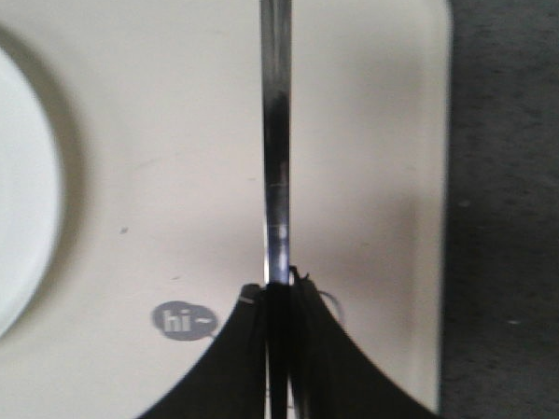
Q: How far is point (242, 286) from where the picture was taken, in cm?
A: 21.5
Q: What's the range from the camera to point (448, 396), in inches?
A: 8.3
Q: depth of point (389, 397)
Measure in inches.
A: 2.7
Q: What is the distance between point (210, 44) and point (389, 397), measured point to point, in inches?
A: 7.5
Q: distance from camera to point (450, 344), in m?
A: 0.210
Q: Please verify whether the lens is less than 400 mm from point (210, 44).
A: yep
